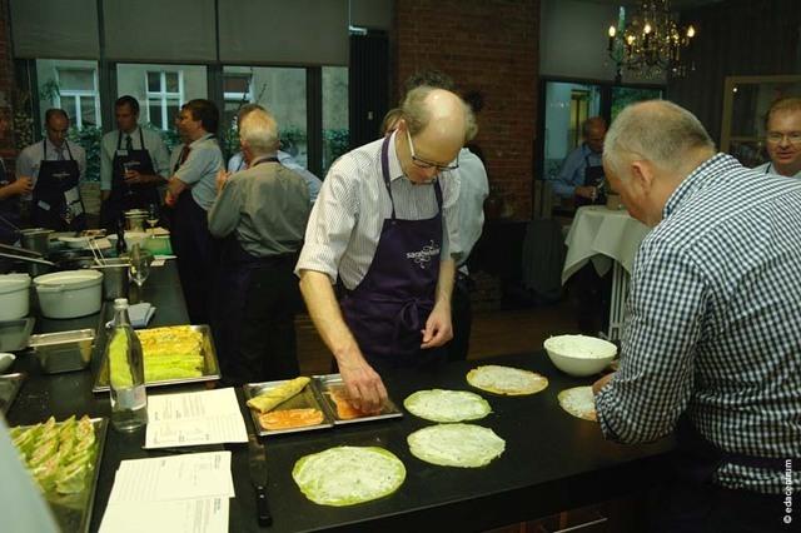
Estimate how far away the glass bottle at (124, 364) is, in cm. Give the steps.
Endpoints: (118, 298), (131, 431)
True size ≈ 29.5 cm
Size in pixels = √((131 - 118)² + (431 - 298)²) = 134 px
Focal length ≈ 600 px
Distance = focal length · true size / size in pixels = 600 · 29.5 / 134 = 132.1 cm
